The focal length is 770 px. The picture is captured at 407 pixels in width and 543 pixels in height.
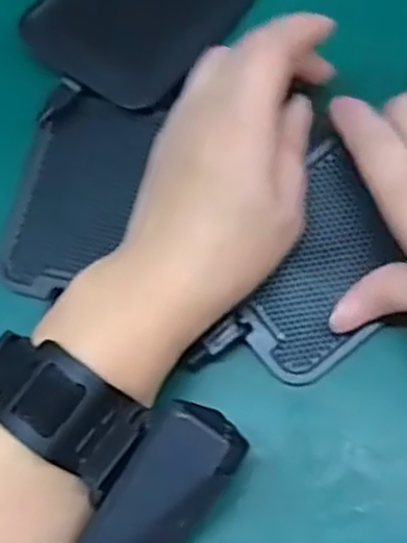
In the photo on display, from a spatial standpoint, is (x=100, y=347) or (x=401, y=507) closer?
(x=100, y=347)

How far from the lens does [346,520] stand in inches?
12.51

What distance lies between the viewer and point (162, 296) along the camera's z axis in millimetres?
292

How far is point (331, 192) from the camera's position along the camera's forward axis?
0.35 meters

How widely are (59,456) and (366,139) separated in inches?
6.66

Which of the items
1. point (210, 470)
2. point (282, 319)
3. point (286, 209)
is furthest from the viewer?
point (282, 319)

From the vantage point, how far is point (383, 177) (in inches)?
11.40

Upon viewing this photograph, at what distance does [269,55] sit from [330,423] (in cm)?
15.9

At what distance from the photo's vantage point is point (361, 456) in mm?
325

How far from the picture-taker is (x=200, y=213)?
0.30 meters

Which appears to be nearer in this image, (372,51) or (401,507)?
(401,507)

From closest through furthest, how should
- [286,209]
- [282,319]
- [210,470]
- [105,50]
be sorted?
[210,470] < [286,209] < [282,319] < [105,50]

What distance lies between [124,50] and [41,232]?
9.6cm

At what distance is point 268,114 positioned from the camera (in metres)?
0.30

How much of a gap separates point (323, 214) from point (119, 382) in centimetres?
12.2

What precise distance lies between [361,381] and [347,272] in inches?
1.95

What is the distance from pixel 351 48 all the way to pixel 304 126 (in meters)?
0.07

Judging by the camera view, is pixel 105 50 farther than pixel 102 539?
Yes

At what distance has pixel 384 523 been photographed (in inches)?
12.56

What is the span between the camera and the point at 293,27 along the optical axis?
31.2cm

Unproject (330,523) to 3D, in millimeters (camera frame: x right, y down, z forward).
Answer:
(54, 107, 319)

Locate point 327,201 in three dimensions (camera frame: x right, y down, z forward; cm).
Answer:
(5.6, -3.2, 34.6)

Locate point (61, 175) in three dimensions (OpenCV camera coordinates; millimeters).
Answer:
(-65, -45, 373)
